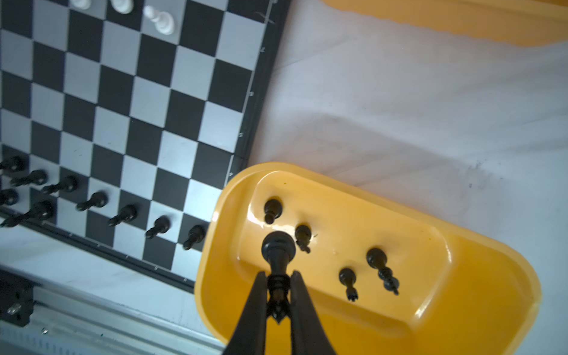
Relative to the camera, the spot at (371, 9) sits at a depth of 0.15 m.
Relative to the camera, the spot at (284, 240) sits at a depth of 0.12 m.
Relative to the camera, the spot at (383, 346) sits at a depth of 0.23 m.
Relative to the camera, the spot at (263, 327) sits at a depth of 0.07 m.
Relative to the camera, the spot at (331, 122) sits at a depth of 0.20 m.
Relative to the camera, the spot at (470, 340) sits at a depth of 0.19 m.
